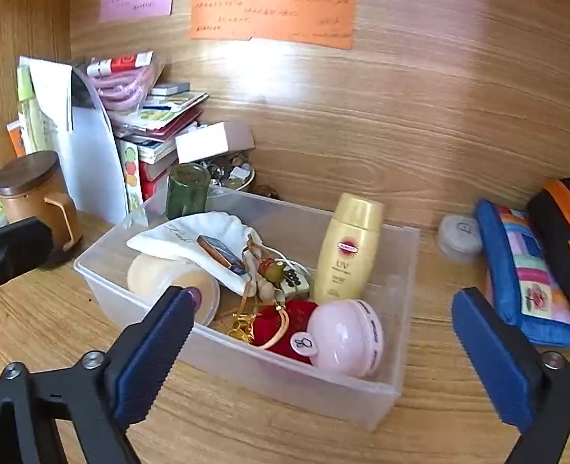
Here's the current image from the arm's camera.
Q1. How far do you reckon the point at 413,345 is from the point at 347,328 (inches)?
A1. 4.0 inches.

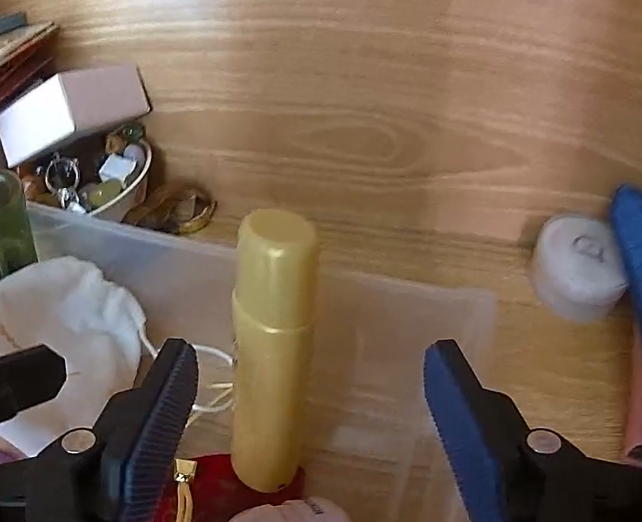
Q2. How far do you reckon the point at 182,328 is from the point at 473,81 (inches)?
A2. 7.9 inches.

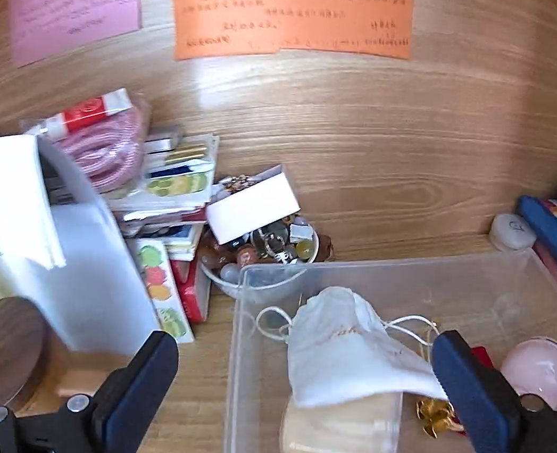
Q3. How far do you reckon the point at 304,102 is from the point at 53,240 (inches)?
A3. 9.2 inches.

